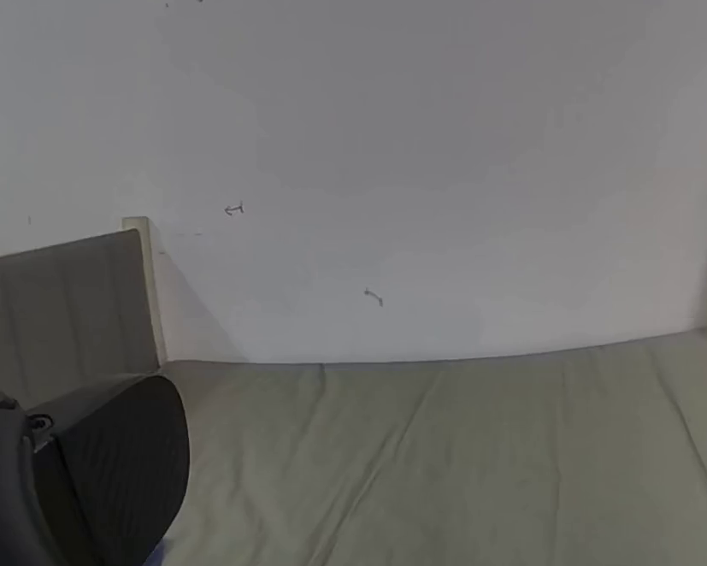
How far away does the spot at <384, 104> sit from the point where this was shot?
Options: 210 centimeters | 108 centimeters

108 centimeters

How far away from the viewer does the spot at <562, 348> sit?
Options: 114 centimeters | 165 centimeters

114 centimeters

Is the spot at <426, 513> less than 100 centimeters out from the lens?
Options: No | Yes

Yes

Tell me how far into the scene the spot at <248, 501> sits, measured from the camera.
Options: 70 centimeters | 140 centimeters

70 centimeters

what depth is the spot at <495, 318> at
Options: 115 centimeters | 78 centimeters

115 centimeters

What is the Euclidean distance between the spot at <385, 115> and the spot at <426, 513>?
Options: 84 centimeters | 296 centimeters | 158 centimeters | 45 centimeters

84 centimeters

